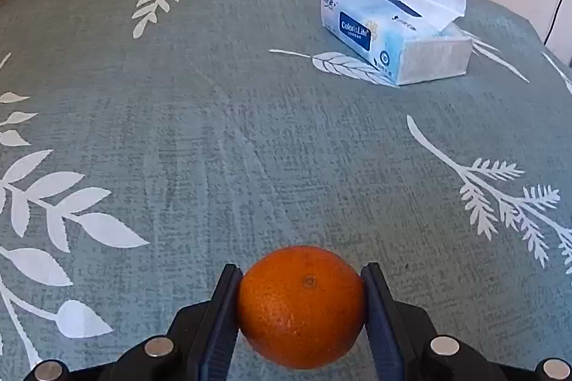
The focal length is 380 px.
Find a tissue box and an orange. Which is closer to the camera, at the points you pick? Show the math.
Tissue box: at (383, 29), depth ≈ 28.3 cm
Orange: at (300, 300), depth ≈ 9.8 cm
Comparison: 9.8 < 28.3
Answer: orange
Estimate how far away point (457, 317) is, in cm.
16.5
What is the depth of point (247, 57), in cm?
30.0
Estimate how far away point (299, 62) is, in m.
0.302
